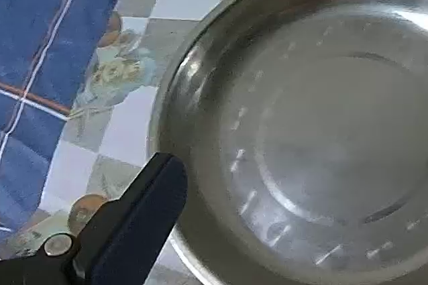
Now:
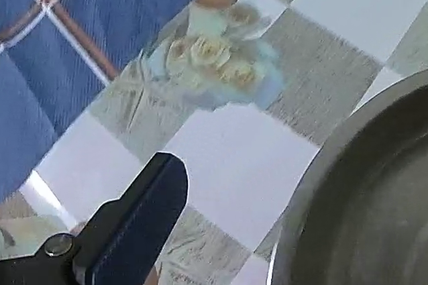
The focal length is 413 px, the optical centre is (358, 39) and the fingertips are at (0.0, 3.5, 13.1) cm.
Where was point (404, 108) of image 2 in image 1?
[202, 48]
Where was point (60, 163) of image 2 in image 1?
[55, 177]
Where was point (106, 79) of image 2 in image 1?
[65, 117]
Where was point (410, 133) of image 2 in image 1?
[222, 55]
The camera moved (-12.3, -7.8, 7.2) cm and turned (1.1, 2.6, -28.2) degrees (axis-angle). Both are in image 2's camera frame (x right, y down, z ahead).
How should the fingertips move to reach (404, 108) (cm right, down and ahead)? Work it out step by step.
In image 1: (202, 48)
Lens distortion: small
Corrected for the turn = (202, 48) rotated by (-1.1, -2.6, 28.2) degrees = (194, -25)
Shift in x = 194 − 404 = -210 px
Pixels from centre = 194 − 358 = -164 px
Depth = (focal length × move right − pixels from centre × move ahead) / shift = (413 × (-12.3) − (-164) × 7.2) / (-210) = (-5079.9 − (-1180.8)) / (-210) = -3899.1 / (-210) = 18.6 cm
Right of the camera = (x − centre x) × depth / focal length = (404 − 358) × 18.6 / 413 = 2.1 cm
Down from the camera = (y − centre y) × depth / focal length = (108 − 39) × 18.6 / 413 = 3.1 cm
Offset = (right, down, depth) − fingertips = (2.1, 3.1, 18.6) − (0.0, 3.5, 13.1) = (2.1, -0.4, 5.5) cm
Between the fingers? no
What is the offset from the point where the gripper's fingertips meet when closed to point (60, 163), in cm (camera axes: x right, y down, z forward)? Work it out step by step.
In image 1: (55, 177)
Lens distortion: too large to triangulate
Depth by eye ≈ 16.3 cm
Right of the camera ≈ -15.2 cm
Down from the camera ≈ 6.4 cm
Offset = (right, down, depth) − fingertips = (-15.2, 6.4, 16.3) − (0.0, 3.5, 13.1) = (-15.2, 2.9, 3.2) cm
Between the fingers? no
